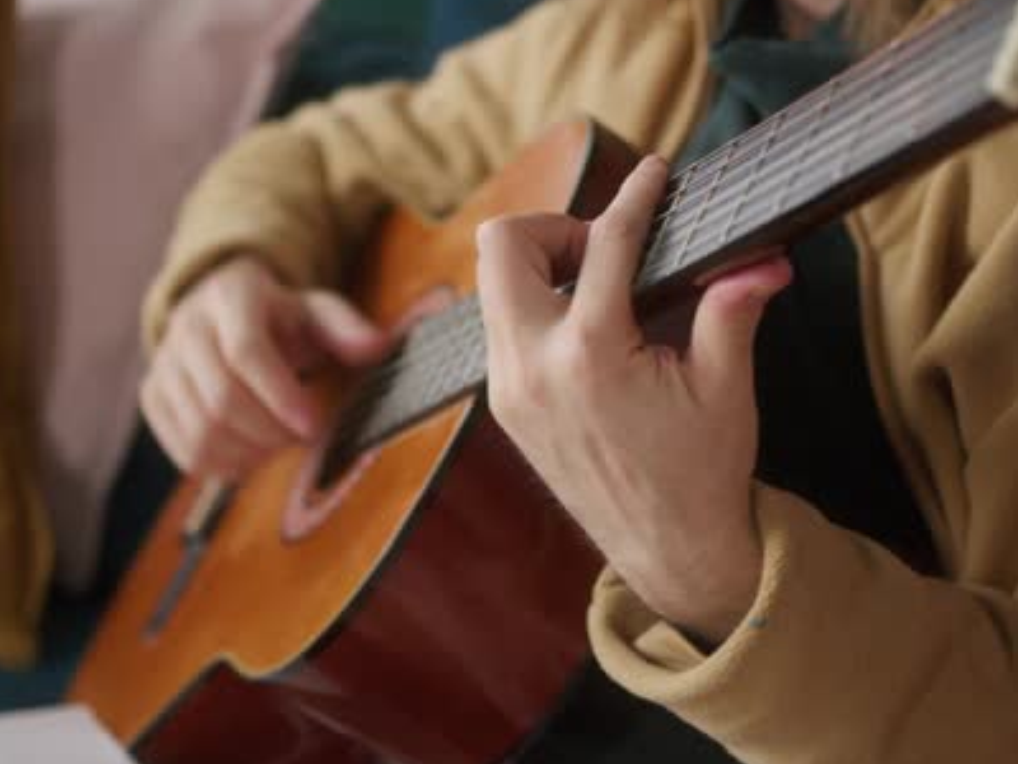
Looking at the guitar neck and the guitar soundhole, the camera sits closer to the guitar neck.
